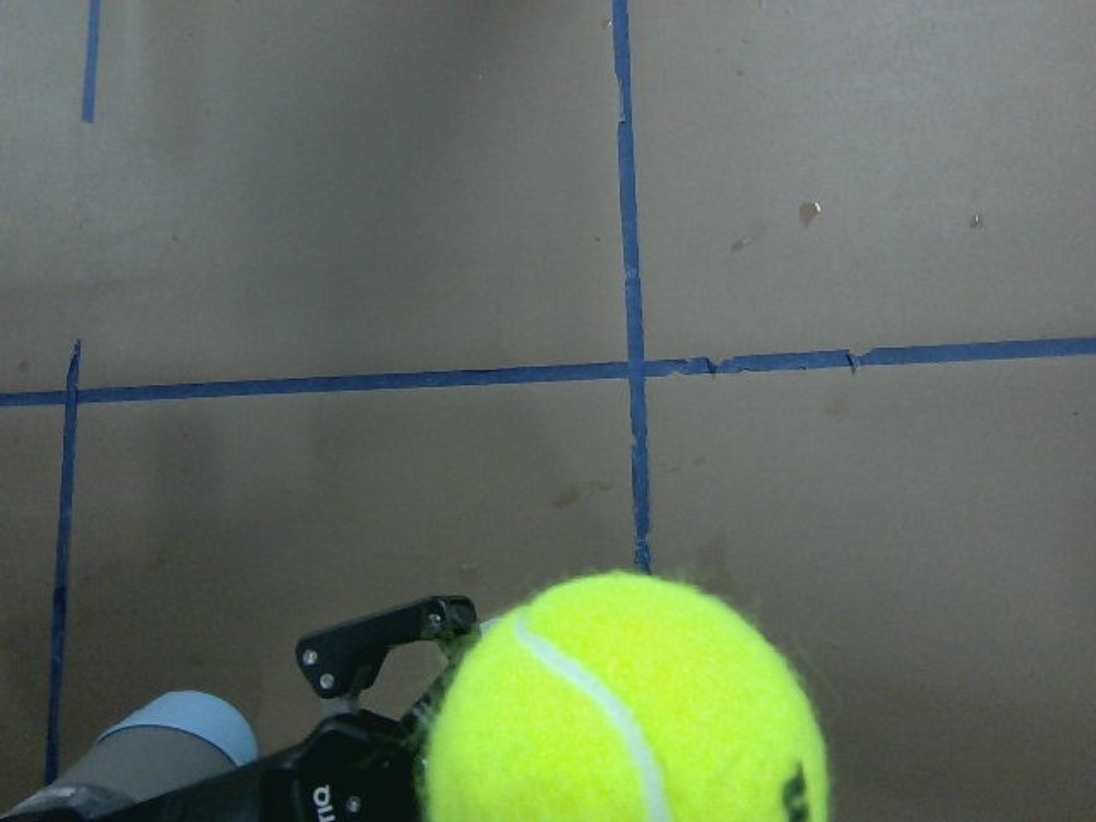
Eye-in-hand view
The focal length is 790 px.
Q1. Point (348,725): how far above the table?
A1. about 21.0 centimeters

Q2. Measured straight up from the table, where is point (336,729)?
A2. about 21.3 centimeters

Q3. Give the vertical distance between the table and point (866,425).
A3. about 0.0 centimeters

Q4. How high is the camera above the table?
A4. about 48.7 centimeters

